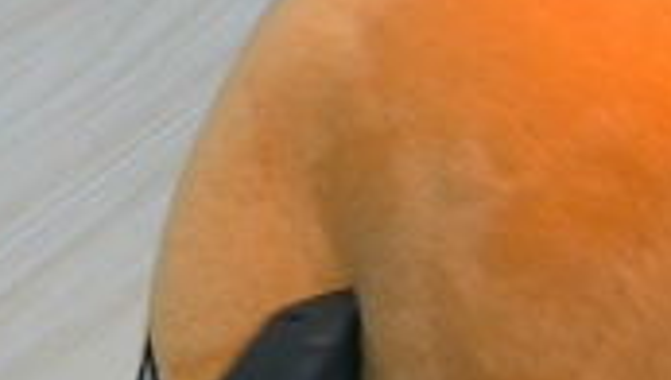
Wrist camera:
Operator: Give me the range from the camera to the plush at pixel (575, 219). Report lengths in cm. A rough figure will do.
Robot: 7 centimetres
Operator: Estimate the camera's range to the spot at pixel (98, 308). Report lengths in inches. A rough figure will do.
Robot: 9 inches
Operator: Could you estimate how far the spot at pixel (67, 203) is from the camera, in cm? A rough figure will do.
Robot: 27 centimetres
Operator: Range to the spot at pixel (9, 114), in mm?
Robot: 314 millimetres
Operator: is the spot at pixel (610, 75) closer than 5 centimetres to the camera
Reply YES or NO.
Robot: NO
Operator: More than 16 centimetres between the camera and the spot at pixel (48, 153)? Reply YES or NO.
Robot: YES
